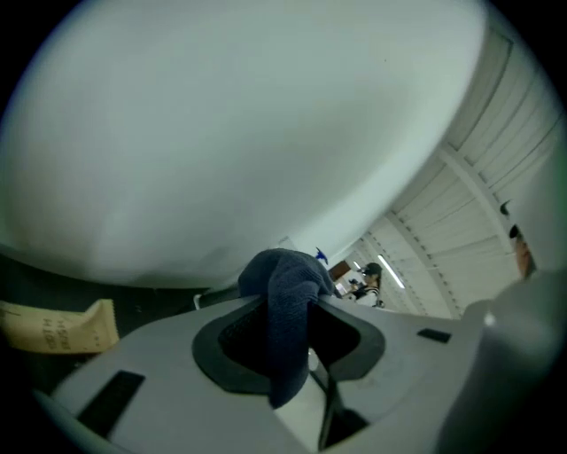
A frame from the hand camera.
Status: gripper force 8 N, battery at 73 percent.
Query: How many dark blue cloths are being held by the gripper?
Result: One
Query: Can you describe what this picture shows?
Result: A gripper holds a dark blue cloth close to a large, smooth white curved surface, with a tan labelled strip at the left and a person in the background under a pale ribbed ceiling.
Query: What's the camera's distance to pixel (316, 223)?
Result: Approx. 35.1 centimeters.
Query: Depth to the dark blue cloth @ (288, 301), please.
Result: Approx. 8.1 centimeters.
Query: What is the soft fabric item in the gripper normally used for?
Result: Wiping or drying things
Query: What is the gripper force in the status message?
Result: The gripper force is 8 N.
